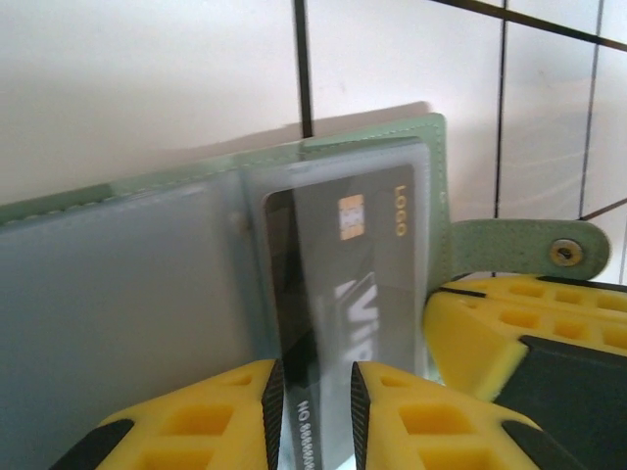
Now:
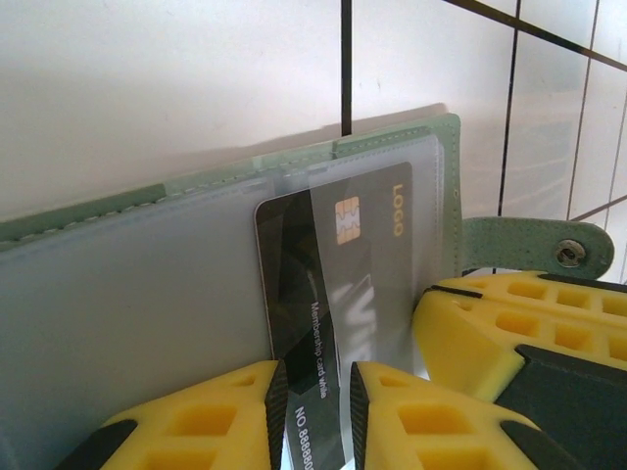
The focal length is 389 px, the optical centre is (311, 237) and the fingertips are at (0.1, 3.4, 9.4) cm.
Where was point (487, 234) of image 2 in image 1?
[479, 237]
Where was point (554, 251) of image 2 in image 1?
[549, 251]
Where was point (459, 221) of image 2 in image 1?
[448, 225]
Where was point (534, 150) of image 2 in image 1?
[538, 145]
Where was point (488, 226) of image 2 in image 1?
[479, 229]
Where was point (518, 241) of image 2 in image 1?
[511, 243]
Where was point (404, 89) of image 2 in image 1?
[375, 89]
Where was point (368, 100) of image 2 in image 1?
[332, 100]
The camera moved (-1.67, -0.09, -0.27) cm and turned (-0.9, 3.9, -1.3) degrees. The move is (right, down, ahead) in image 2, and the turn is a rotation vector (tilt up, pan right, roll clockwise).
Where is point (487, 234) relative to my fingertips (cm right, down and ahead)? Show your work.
In image 1: (479, 237)
Lens distortion: small
Corrected for the turn = (479, 237) rotated by (0.9, -3.9, 1.3) degrees = (448, 234)
Shift in x = 448 − 487 = -39 px
Pixels from centre = 448 − 311 = 137 px
Depth = (focal length × move right − pixels from centre × move ahead) ÷ shift = (389 × (-1.67) − 137 × (-0.27)) ÷ (-39) = (-649.63 − (-36.99)) ÷ (-39) = -612.64 ÷ (-39) = 15.7 cm
Right of the camera = (x − centre x) × depth ÷ focal length = (487 − 311) × 15.7 ÷ 389 = 7.1 cm
Down from the camera = (y − centre y) × depth ÷ focal length = (234 − 237) × 15.7 ÷ 389 = -0.1 cm
Offset = (right, down, depth) − fingertips = (7.1, -0.1, 15.7) − (0.1, 3.4, 9.4) = (7.0, -3.5, 6.3) cm
If I closed now, would that point be between the fingertips? no
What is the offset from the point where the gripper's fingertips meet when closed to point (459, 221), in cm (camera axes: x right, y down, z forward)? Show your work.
In image 1: (448, 225)
Lens distortion: small
Corrected for the turn = (448, 225) rotated by (0.9, -3.9, 1.3) degrees = (419, 222)
Shift in x = 419 − 459 = -40 px
Pixels from centre = 419 − 311 = 108 px
Depth = (focal length × move right − pixels from centre × move ahead) ÷ shift = (389 × (-1.67) − 108 × (-0.27)) ÷ (-40) = (-649.63 − (-29.16)) ÷ (-40) = -620.47 ÷ (-40) = 15.5 cm
Right of the camera = (x − centre x) × depth ÷ focal length = (459 − 311) × 15.5 ÷ 389 = 5.9 cm
Down from the camera = (y − centre y) × depth ÷ focal length = (221 − 237) × 15.5 ÷ 389 = -0.6 cm
Offset = (right, down, depth) − fingertips = (5.9, -0.6, 15.5) − (0.1, 3.4, 9.4) = (5.8, -4.0, 6.1) cm
If I closed now, would that point be between the fingertips? no
